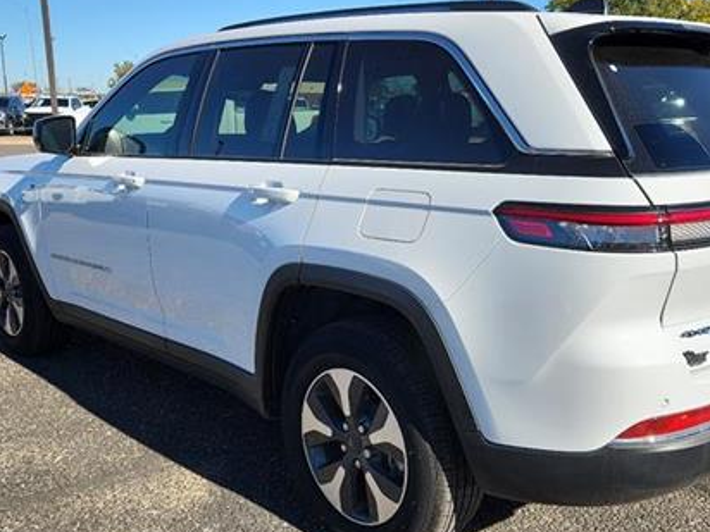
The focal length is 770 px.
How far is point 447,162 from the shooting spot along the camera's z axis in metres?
2.32

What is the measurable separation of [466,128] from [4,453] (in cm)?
259

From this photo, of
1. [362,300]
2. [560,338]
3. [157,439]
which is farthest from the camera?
[157,439]

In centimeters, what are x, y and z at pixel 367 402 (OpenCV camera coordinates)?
(5, 45, 257)

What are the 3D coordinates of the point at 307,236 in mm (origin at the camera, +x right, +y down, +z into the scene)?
(-158, -100, 2629)

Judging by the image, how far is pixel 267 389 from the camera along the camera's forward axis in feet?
9.84

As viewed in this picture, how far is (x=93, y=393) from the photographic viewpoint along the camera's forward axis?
4221mm

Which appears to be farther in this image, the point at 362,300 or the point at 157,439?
the point at 157,439

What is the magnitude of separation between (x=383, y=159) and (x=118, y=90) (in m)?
1.96

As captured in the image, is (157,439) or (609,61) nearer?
(609,61)

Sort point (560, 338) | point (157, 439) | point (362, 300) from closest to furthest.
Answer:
point (560, 338) < point (362, 300) < point (157, 439)

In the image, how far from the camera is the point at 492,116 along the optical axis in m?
2.23

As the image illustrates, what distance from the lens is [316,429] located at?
9.03 ft

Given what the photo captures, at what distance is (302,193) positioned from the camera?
8.84ft

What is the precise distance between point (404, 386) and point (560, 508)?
1016 millimetres

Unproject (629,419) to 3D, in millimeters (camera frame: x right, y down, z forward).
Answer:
(738, 412, 2031)

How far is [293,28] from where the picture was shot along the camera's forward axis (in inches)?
120

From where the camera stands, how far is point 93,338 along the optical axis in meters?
5.12

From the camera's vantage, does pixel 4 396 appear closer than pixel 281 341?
No

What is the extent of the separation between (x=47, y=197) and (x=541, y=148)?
302 cm

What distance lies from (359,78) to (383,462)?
4.34 feet

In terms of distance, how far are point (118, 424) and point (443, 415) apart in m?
2.06

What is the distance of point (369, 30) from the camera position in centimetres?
269
